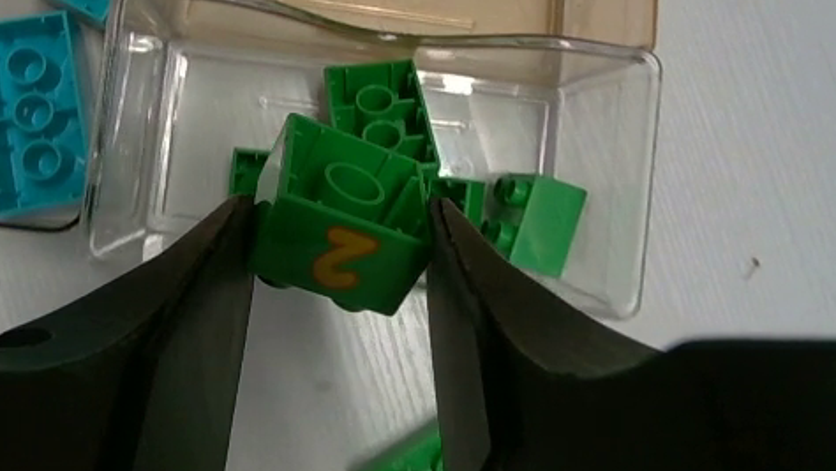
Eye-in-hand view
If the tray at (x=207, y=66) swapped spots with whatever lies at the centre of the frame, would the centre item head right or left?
left

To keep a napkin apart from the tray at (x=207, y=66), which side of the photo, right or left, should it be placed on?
right

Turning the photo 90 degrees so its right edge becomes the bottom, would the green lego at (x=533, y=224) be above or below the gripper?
below

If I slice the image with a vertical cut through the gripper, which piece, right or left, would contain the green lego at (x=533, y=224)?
right

